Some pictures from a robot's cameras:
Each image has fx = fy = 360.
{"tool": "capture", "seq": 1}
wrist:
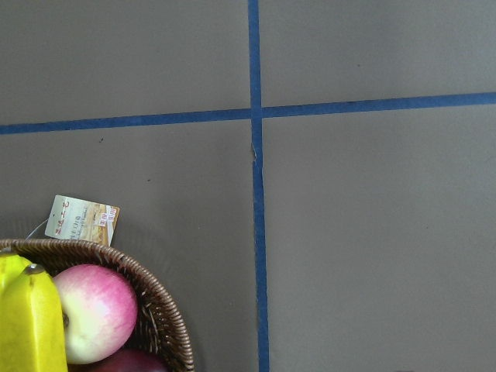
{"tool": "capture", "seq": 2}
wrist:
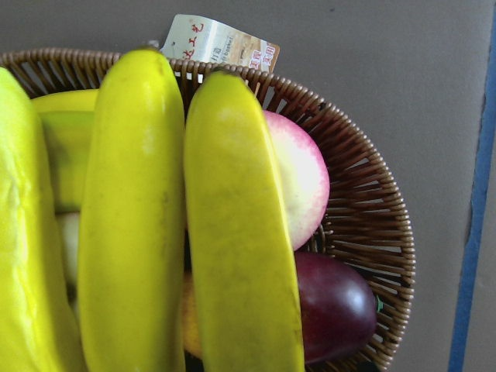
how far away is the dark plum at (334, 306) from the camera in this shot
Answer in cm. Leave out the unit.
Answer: 18.2
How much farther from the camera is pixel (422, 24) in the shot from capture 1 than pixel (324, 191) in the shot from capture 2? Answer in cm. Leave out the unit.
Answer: 14.9
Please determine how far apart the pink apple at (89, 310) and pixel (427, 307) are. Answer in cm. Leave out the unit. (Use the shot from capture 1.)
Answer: 28.8
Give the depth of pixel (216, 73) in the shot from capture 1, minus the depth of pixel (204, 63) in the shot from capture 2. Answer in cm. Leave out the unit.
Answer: 15.5
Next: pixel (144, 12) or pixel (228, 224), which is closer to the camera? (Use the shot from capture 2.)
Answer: pixel (228, 224)
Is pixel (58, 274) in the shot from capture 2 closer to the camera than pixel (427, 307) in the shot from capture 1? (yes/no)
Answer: Yes
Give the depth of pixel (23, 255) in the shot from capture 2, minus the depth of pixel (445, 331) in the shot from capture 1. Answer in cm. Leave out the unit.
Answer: -18.4
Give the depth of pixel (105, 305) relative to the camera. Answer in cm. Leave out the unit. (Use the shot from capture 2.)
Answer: 13.3
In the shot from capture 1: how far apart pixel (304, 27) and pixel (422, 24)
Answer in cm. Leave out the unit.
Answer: 10.5
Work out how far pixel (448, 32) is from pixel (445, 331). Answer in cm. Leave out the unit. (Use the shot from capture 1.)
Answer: 26.6
